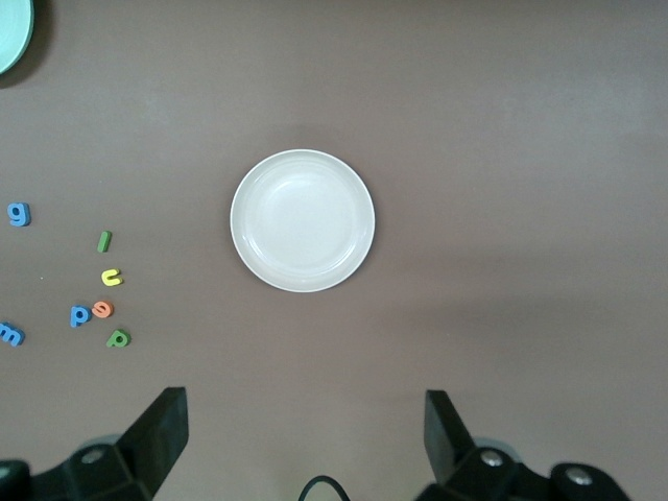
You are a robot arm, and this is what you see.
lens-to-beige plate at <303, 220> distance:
57.7 cm
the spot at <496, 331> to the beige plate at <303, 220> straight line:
33.7 cm
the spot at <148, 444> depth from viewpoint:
11.8 cm
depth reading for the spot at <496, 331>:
61.4 cm
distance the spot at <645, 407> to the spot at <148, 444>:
77.8 cm
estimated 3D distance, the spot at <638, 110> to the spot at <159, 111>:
65.9 cm
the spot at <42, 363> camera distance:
62.4 cm
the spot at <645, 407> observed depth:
63.7 cm
